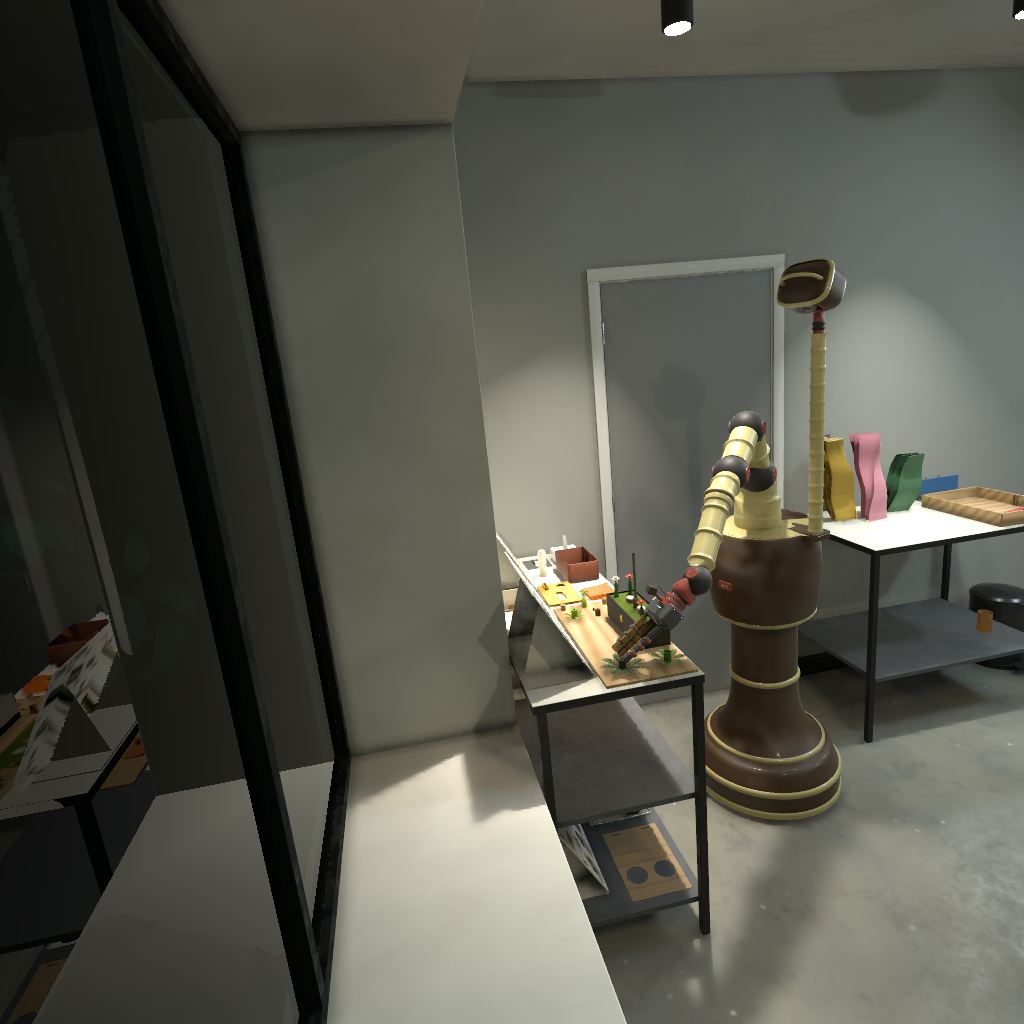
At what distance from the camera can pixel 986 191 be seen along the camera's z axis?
2.889 metres

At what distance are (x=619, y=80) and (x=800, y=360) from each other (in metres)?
1.405

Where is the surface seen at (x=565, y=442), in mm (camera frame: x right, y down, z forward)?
(234, -304, 2770)

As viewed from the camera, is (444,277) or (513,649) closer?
(444,277)

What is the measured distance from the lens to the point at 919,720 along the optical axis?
9.202 ft

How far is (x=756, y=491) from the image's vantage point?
222.8 centimetres

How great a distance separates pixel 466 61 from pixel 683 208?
1.663 metres

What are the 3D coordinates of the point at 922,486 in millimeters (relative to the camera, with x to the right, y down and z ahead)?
(1994, -124, 3079)

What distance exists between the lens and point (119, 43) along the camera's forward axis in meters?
0.761

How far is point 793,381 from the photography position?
2.912 metres

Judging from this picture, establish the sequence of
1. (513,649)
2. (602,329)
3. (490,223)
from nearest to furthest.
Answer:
1. (513,649)
2. (490,223)
3. (602,329)

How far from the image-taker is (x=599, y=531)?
2890 millimetres

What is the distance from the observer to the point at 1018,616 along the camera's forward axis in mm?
3056

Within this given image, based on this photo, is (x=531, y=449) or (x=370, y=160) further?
(x=531, y=449)

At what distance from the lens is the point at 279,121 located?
1443 mm

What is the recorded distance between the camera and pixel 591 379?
2.731 metres

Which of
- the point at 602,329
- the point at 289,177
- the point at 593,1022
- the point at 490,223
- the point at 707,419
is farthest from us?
the point at 707,419

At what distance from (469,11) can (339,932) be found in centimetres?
173.3

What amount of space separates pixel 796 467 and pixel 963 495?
2.639 feet

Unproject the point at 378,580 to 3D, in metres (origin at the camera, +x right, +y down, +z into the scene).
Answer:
(-0.373, 0.191, 1.770)

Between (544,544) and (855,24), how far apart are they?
2240mm

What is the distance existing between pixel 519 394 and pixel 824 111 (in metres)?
1.752

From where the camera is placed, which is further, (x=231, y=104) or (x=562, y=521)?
(x=562, y=521)
